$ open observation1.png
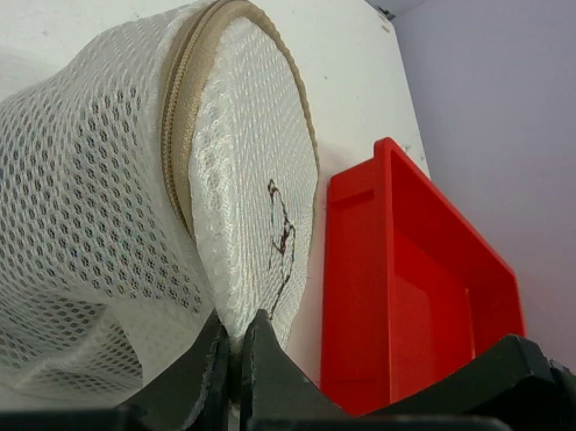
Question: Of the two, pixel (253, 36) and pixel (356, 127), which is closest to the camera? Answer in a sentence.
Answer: Pixel (253, 36) is in front.

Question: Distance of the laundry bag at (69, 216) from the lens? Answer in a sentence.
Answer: The laundry bag at (69, 216) sits about 141 mm away.

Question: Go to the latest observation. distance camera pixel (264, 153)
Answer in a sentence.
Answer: I'd say 157 mm.

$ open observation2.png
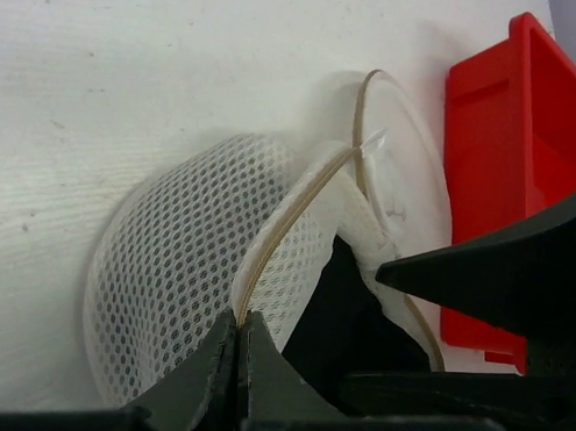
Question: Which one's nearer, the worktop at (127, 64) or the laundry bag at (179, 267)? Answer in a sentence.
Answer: The laundry bag is closest.

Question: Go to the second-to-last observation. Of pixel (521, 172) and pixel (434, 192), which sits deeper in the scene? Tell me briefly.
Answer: Pixel (521, 172).

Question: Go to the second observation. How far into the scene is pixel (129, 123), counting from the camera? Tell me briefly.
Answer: Roughly 225 mm.

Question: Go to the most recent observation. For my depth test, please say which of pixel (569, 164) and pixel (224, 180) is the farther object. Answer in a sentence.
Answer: Pixel (569, 164) is more distant.

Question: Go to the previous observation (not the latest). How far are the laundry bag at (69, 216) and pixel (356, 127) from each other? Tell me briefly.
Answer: Around 487 mm, point to point.

